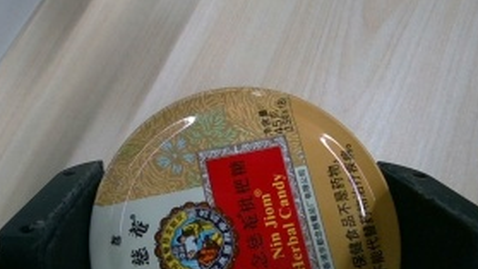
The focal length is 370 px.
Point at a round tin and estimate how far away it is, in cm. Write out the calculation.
Position in the image: (244, 239)
Opposite edges: (91, 226), (396, 226)
Size in the image = 396 - 91 = 305 px
Real size: about 6.6 cm
Depth = focal length * real size / size in the image = 370 * 6.6 / 305 = 8.0 cm
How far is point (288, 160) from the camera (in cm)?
8.1
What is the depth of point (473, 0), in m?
0.183
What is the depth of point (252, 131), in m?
0.082
